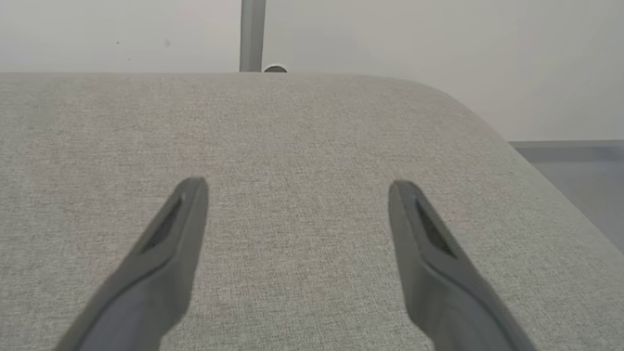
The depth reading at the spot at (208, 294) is 22.6 centimetres.
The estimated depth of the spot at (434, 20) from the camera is 71.0 centimetres.
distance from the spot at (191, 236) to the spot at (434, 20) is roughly 70.2 centimetres
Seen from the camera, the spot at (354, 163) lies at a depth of 33.4 centimetres.
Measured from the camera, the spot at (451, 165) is 35.9 centimetres away.
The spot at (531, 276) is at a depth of 27.6 centimetres.
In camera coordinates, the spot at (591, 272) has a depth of 28.8 centimetres.
